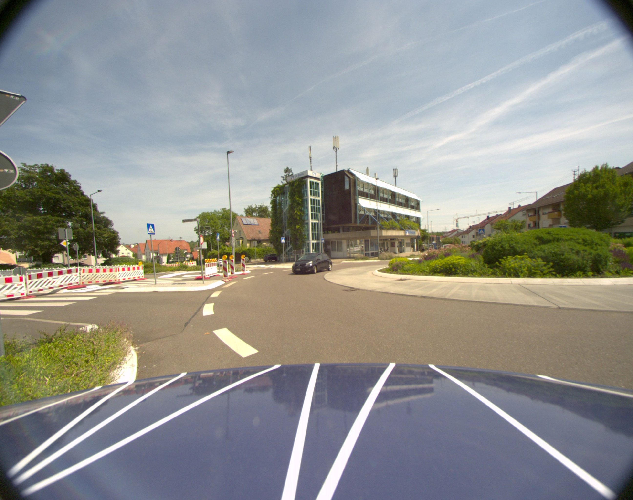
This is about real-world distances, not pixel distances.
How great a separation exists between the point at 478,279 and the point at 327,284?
606 centimetres

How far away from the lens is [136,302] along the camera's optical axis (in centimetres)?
850

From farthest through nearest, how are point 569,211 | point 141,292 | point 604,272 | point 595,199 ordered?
point 569,211 → point 595,199 → point 141,292 → point 604,272

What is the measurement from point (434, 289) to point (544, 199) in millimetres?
62617

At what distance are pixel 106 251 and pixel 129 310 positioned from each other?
1364 inches

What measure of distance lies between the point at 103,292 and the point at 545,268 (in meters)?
19.7

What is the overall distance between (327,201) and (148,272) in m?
25.7

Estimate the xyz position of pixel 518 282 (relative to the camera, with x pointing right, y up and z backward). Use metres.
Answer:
(6.68, -1.01, -7.39)

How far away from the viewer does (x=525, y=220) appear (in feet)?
186

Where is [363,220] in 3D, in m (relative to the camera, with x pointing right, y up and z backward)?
(7.23, 5.17, -35.49)

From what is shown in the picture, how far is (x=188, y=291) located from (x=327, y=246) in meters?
28.5

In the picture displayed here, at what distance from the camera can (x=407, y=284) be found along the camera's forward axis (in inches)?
363

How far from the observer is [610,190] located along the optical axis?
23.3 m

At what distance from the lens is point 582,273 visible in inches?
288

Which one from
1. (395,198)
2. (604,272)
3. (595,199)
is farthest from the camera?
(395,198)

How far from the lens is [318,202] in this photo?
114 feet

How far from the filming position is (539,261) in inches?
318

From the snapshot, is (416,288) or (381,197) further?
(381,197)

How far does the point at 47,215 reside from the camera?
89.5 ft

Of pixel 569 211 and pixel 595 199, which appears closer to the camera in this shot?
pixel 595 199

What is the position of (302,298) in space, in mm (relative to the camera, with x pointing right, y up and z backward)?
(-517, -1619, -7790)

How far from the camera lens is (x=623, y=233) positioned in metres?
28.7
